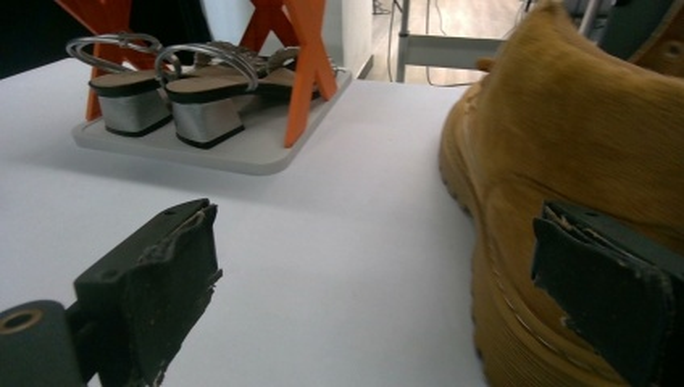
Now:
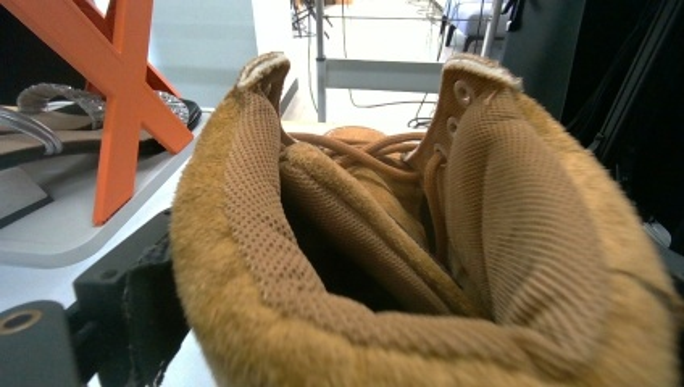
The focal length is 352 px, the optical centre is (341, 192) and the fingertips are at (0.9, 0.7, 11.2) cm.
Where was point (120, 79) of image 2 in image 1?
[311, 31]
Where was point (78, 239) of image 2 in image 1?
[274, 156]
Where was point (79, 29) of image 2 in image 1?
out of view
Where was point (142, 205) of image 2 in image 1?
[309, 137]
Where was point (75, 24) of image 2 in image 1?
out of view
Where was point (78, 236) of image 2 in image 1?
[273, 154]
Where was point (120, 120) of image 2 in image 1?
[307, 64]
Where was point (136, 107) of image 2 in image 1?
[315, 55]
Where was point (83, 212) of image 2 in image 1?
[271, 138]
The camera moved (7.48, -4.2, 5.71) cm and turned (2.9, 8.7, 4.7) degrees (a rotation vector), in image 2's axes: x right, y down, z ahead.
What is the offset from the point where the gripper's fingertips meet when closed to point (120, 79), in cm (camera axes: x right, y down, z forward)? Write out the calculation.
Same point in image 1: (311, 31)
Lens distortion: small
Corrected for the turn = (311, 31) rotated by (-2.9, -8.7, -4.7) degrees = (245, 53)
Shift in x = 245 − 120 = 125 px
Pixels from centre = 245 − 341 = -96 px
Depth = (focal length × move right − pixels from centre × move ahead) / shift = (352 × 7.48 − (-96) × 5.71) / 125 = (2632.96 − (-548.16)) / 125 = 3181.12 / 125 = 25.4 cm
Right of the camera ≈ -16.1 cm
Down from the camera ≈ -8.3 cm
From the fingertips = (right, down, depth) − fingertips = (-16.1, -8.3, 25.4) − (0.9, 0.7, 11.2) = (-17.0, -9.0, 14.2) cm
Would the fingertips close on that exact spot? no
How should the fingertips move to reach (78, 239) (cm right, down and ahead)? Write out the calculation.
Same point in image 1: (274, 156)
Lens distortion: small
Corrected for the turn = (274, 156) rotated by (-2.9, -8.7, -4.7) degrees = (215, 181)
Shift in x = 215 − 78 = 137 px
Pixels from centre = 215 − 341 = -126 px
Depth = (focal length × move right − pixels from centre × move ahead) / shift = (352 × 7.48 − (-126) × 5.71) / 137 = (2632.96 − (-719.46)) / 137 = 3352.42 / 137 = 24.5 cm
Right of the camera ≈ -18.5 cm
Down from the camera ≈ 3.3 cm
From the fingertips = (right, down, depth) − fingertips = (-18.5, 3.3, 24.5) − (0.9, 0.7, 11.2) = (-19.4, 2.6, 13.3) cm
Would the fingertips close on that exact spot? no
